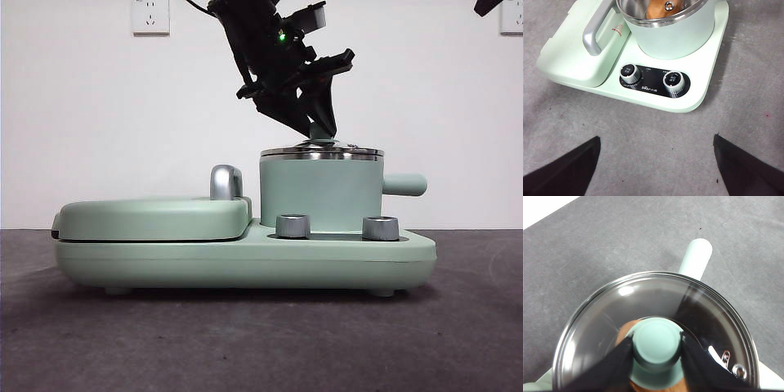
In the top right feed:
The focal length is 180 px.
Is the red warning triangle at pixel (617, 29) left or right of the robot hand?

I'm going with left.

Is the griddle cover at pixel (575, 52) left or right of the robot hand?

I'm going with left.

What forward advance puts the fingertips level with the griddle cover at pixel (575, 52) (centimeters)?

Roughly 27.3 cm.

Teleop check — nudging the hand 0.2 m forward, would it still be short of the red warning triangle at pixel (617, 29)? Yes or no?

Yes

